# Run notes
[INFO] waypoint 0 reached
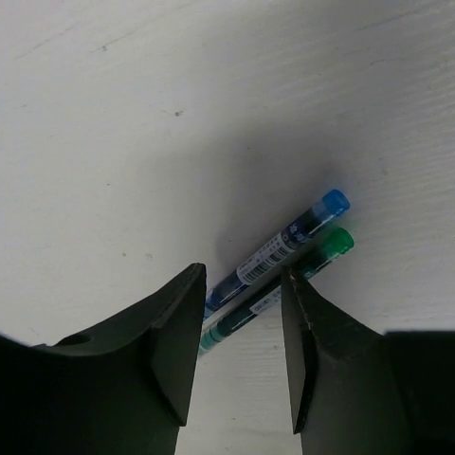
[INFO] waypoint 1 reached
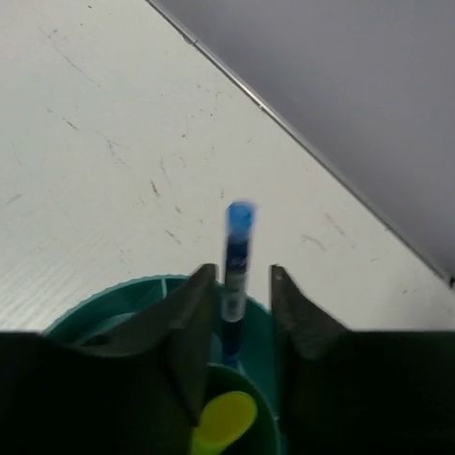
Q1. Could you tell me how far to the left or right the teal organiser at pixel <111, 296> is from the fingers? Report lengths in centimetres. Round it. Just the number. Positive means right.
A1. -6

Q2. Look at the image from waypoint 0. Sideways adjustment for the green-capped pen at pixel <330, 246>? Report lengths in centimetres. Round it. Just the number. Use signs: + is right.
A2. 3

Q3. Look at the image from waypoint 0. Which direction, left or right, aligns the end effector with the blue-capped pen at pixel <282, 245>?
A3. right

